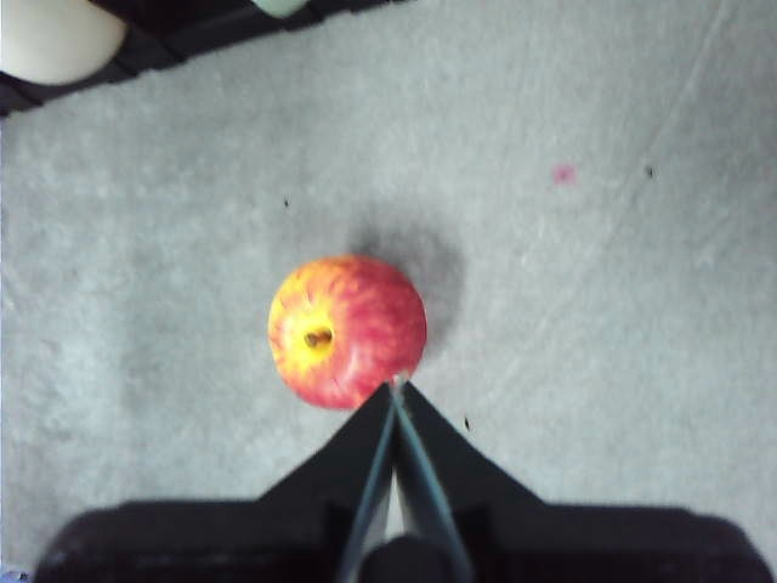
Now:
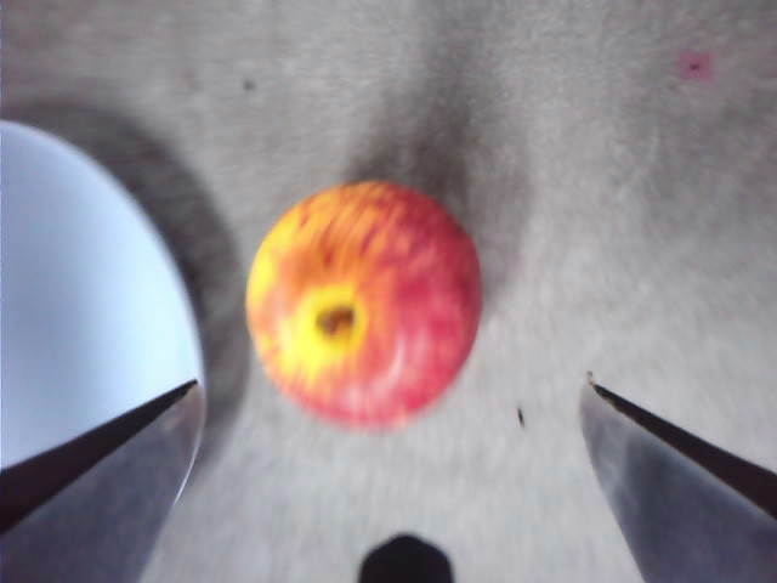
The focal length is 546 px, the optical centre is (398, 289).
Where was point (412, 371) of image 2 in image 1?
[361, 366]
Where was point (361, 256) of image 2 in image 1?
[328, 295]
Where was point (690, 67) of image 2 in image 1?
[560, 176]
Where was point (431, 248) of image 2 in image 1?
[372, 288]
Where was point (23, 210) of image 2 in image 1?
[142, 290]
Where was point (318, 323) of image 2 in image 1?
[307, 339]
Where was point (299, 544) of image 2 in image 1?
hidden
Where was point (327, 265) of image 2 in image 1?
[310, 302]
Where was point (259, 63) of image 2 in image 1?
[293, 189]
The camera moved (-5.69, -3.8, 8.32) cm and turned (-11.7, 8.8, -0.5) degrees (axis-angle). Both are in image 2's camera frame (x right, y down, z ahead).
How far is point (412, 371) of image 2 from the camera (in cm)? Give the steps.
Match in image 1: (361, 366)
Lens distortion: small
Without the rotation = (361, 366) rotated by (11.7, -8.8, 0.5) degrees = (275, 253)
Disparity in x = 275 - 412 = -137 px
Pixels from centre = 275 - 398 = -123 px
Depth = (focal length × move right - pixels from centre × move ahead) / disparity = (546 × (-5.69) - (-123) × 8.32) / (-137) = (-3106.74 - (-1023.36)) / (-137) = -2083.38 / (-137) = 15.2 cm
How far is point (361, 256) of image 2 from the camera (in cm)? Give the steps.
Match in image 1: (328, 295)
Lens distortion: small
Without the rotation = (328, 295) rotated by (11.7, -8.8, 0.5) degrees = (238, 179)
Disparity in x = 238 - 361 = -123 px
Pixels from centre = 238 - 398 = -160 px
Depth = (focal length × move right - pixels from centre × move ahead) / disparity = (546 × (-5.69) - (-160) × 8.32) / (-123) = (-3106.74 - (-1331.2)) / (-123) = -1775.54 / (-123) = 14.4 cm
